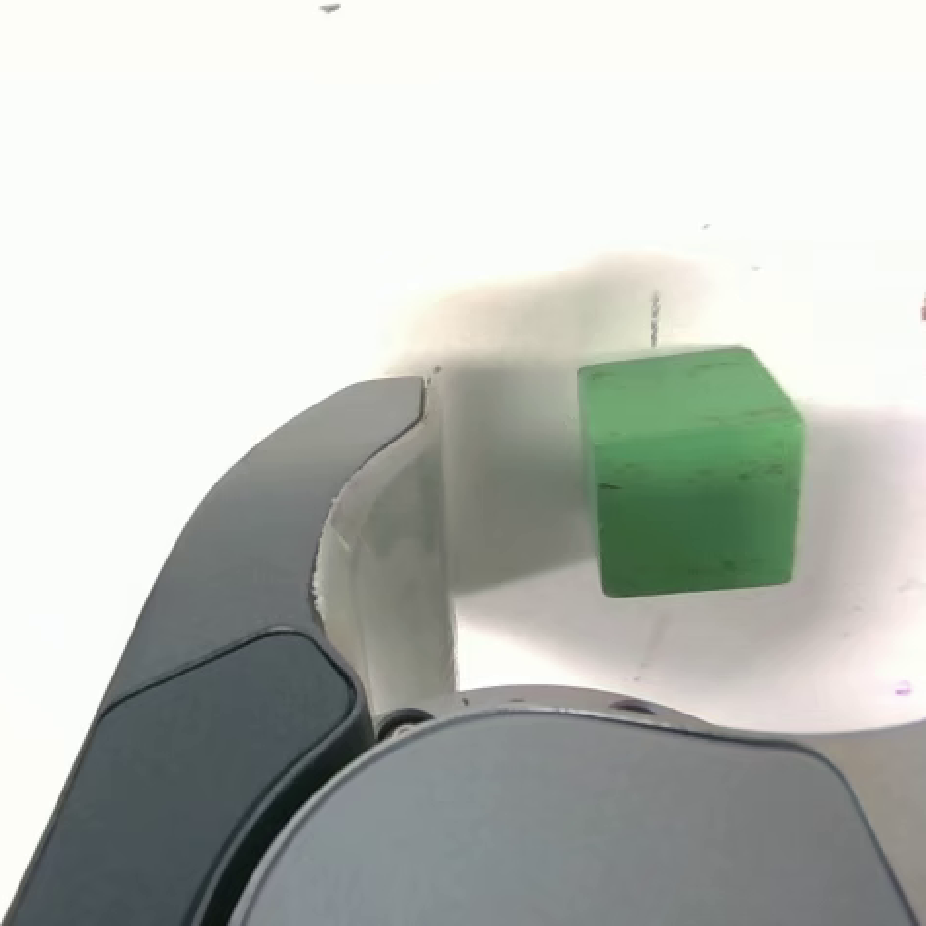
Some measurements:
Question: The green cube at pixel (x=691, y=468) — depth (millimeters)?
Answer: About 148 millimeters from the camera.

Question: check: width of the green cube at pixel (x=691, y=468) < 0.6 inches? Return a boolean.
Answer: False

